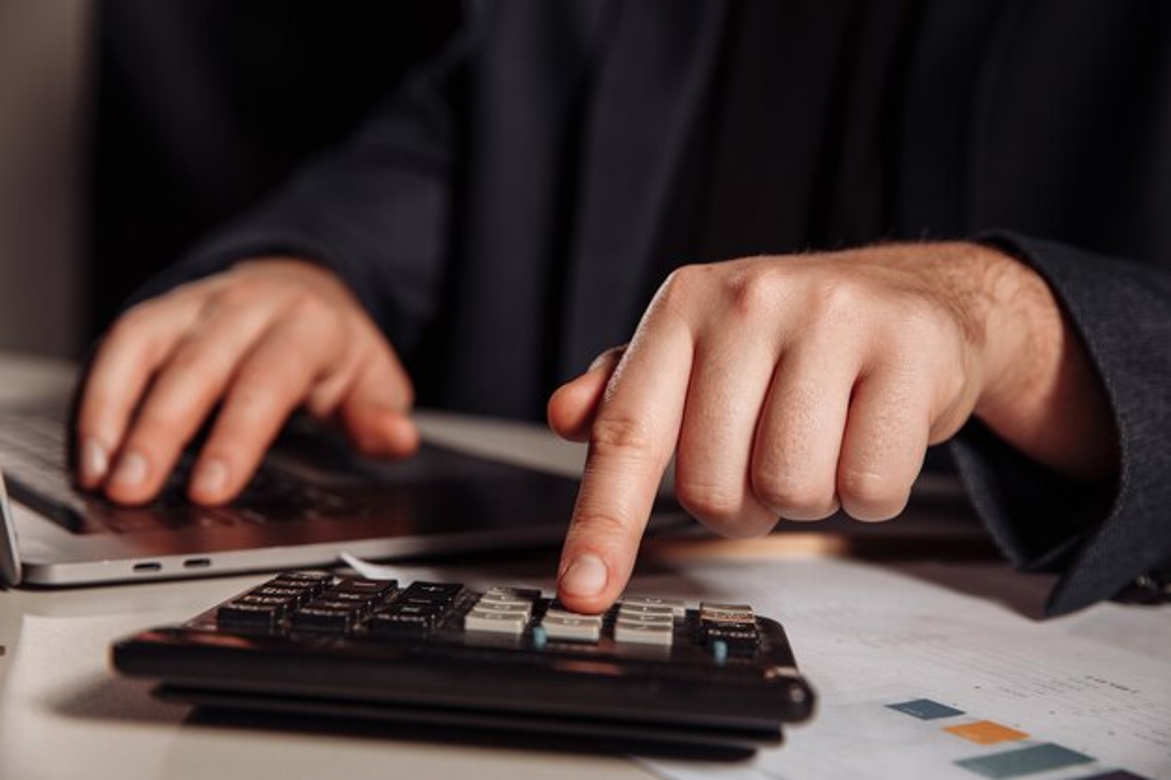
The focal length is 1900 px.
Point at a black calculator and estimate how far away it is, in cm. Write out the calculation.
Pixel: (483, 661)
Edge pixels: (118, 644), (809, 689)
Size in the image = √((809 - 118)² + (689 - 644)²) = 692 px
Real size ≈ 18.0 cm
Depth = focal length × real size / size in the image = 1900 × 18.0 / 692 = 49.4 cm
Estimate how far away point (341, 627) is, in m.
0.511
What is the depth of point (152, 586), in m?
0.633
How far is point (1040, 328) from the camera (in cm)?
69.7
